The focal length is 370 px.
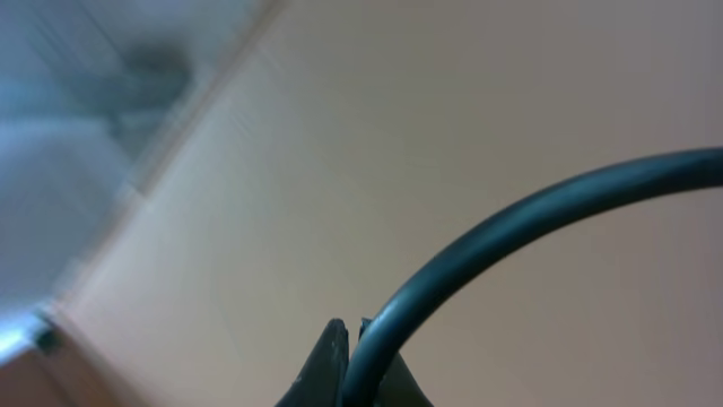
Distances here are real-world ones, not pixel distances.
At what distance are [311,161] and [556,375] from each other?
42.7 cm

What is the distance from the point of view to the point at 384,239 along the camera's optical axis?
0.50 meters

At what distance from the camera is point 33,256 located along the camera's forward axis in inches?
62.63

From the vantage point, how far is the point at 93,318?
836mm

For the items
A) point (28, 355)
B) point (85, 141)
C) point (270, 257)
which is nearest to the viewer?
point (270, 257)

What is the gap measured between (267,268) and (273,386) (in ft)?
0.81

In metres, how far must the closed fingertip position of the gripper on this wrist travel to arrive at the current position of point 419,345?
0.48

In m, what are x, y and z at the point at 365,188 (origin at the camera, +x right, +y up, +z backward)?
(0.010, 0.019, -0.485)

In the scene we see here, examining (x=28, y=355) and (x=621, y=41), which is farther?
(x=28, y=355)

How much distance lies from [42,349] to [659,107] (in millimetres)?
1212

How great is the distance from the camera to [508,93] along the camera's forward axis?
1.278 ft

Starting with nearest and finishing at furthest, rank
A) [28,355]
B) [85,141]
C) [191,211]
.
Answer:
[191,211] < [28,355] < [85,141]

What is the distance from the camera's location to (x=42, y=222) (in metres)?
1.69

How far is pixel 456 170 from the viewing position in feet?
1.42

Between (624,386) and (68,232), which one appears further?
(68,232)

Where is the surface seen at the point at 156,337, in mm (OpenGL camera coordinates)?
(-423, -283, -763)

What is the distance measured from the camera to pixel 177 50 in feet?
5.85

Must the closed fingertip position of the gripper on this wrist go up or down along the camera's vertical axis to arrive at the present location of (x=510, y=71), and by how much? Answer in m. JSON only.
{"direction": "up", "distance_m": 0.172}

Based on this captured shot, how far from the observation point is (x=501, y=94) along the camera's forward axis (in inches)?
15.44

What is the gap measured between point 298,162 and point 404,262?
0.20 metres

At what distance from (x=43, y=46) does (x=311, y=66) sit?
1.87 meters

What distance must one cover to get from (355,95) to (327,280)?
0.27 meters

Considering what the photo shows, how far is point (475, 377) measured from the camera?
1.681 ft

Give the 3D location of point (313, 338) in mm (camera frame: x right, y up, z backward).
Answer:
(-73, -223, -600)

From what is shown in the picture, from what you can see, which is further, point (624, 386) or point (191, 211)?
point (191, 211)

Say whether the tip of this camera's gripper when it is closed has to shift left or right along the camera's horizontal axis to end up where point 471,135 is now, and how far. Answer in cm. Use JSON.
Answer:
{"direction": "right", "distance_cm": 13.0}

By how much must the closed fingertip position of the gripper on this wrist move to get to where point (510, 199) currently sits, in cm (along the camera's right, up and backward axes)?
(17.6, 3.9, -32.7)
